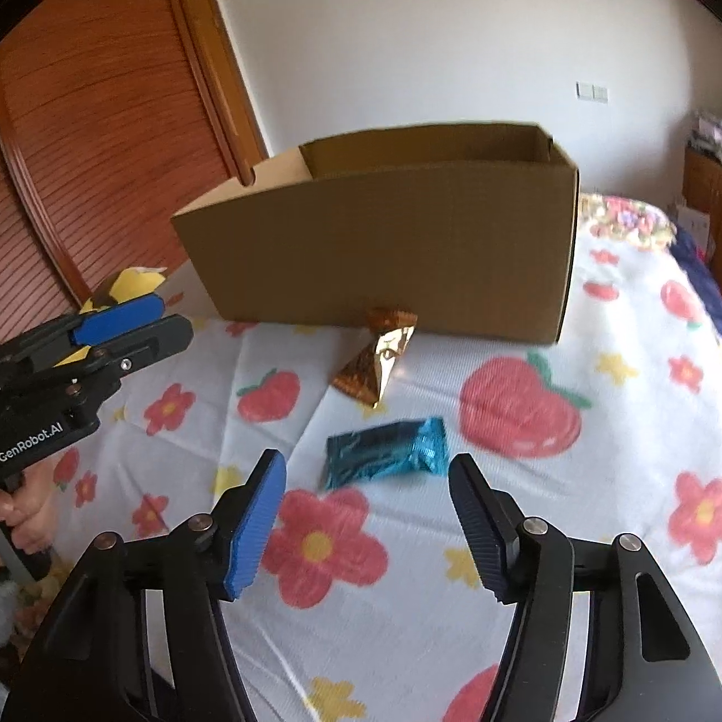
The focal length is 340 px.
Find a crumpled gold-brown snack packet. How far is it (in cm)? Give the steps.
Pixel: (376, 361)
Endpoints: (351, 398), (397, 310)
Size in pixels = sqrt((397 - 351)**2 + (398 - 310)**2) = 99 px
Physical size ~ 6.5 cm
Depth = focal length * physical size / size in pixels = 340 * 6.5 / 99 = 22.3 cm
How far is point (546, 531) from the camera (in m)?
0.069
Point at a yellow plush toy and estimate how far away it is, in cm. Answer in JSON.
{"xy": [126, 286], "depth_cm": 55.8}
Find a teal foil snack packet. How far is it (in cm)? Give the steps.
Pixel: (385, 453)
Endpoints: (324, 461), (447, 445)
Size in pixels = sqrt((447 - 324)**2 + (461 - 445)**2) = 124 px
Physical size ~ 6.6 cm
Depth = focal length * physical size / size in pixels = 340 * 6.6 / 124 = 18.1 cm
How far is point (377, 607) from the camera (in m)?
0.120
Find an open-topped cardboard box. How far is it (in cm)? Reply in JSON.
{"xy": [376, 250], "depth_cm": 19.6}
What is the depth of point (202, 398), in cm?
23.8
